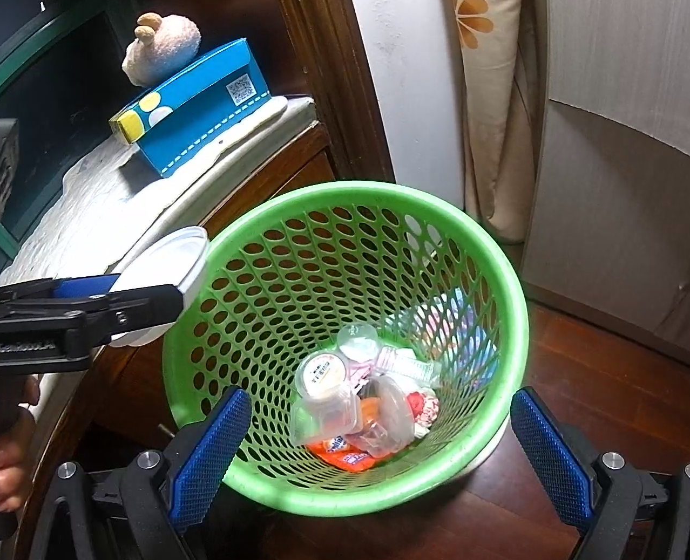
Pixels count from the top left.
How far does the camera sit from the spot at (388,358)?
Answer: approximately 417 mm
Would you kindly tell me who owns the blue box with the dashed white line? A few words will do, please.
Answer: The photo can't tell me that.
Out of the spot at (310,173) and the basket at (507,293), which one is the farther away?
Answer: the spot at (310,173)
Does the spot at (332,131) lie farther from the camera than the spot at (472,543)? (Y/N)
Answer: N
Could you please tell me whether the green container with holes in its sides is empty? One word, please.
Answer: No
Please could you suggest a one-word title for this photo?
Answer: Tidying
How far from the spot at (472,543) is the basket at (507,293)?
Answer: approximately 562 mm
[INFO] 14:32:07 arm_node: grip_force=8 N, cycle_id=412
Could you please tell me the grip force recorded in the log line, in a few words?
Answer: It was 8 N.
